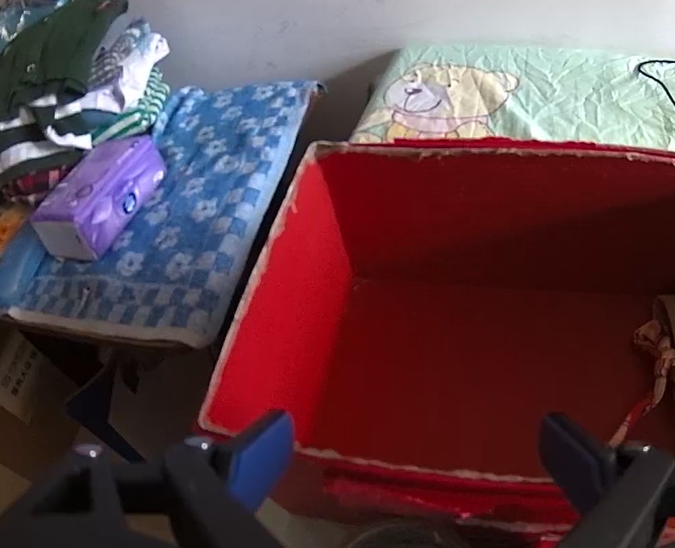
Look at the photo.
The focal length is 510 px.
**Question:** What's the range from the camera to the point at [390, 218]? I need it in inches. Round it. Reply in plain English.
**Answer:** Around 13 inches.

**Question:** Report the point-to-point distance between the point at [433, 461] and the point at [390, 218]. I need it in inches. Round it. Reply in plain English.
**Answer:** Around 6 inches, point to point.

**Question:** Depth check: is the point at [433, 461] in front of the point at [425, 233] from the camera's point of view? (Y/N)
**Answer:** Y

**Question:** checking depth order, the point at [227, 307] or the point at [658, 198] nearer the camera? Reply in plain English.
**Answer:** The point at [658, 198] is closer.

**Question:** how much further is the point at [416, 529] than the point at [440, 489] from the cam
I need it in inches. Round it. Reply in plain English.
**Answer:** Looks like 2 inches.

